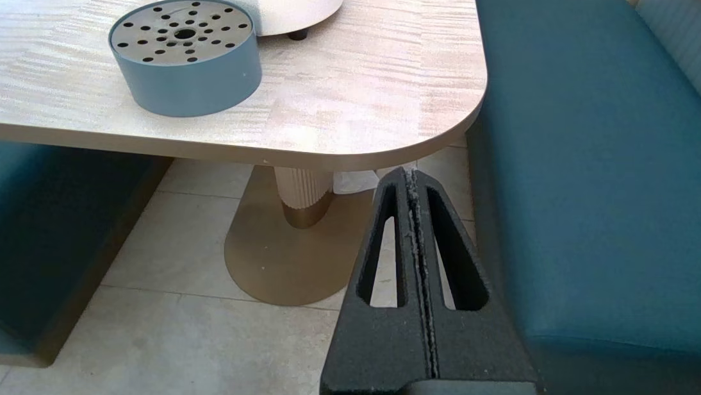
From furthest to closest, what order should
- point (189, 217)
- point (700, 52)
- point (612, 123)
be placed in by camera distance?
1. point (189, 217)
2. point (700, 52)
3. point (612, 123)

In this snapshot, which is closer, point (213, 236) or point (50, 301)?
point (50, 301)

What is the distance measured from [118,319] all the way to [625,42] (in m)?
1.43

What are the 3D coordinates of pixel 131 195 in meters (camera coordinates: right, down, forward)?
(-0.588, -0.004, 1.135)

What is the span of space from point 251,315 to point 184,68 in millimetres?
804

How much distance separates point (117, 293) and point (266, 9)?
0.94 m

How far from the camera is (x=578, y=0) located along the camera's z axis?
1158 mm

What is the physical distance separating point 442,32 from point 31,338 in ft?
3.21

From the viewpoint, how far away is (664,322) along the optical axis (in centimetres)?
54.1

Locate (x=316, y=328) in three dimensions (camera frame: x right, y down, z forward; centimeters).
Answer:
(-8.2, 31.7, 100.4)

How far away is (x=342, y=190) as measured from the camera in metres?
1.24

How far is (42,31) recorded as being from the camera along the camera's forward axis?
1.447 ft

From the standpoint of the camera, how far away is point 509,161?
0.75 metres

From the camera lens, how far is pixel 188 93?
0.34 metres

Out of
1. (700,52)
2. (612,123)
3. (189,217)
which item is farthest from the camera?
(189,217)

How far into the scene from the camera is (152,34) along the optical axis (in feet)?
1.20

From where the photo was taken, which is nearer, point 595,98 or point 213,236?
point 595,98

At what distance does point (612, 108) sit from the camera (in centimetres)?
82.4

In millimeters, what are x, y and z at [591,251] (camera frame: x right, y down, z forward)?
(361, 80, 602)

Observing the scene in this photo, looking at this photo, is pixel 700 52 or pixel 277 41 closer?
pixel 277 41

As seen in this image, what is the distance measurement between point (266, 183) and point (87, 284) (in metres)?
0.53

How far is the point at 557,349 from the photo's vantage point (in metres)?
0.56

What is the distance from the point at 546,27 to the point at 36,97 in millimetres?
1105
